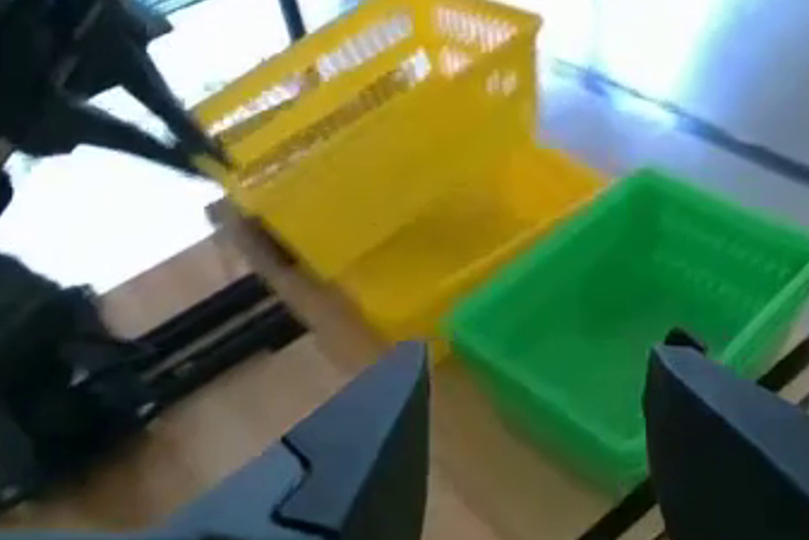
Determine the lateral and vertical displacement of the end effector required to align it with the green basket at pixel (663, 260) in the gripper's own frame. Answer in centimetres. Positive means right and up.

[9.7, -10.8]

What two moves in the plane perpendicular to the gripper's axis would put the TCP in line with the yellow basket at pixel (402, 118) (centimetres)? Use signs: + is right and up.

[-5.0, -3.9]

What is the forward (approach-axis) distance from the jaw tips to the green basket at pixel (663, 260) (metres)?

0.304

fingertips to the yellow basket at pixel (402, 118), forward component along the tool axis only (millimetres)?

351

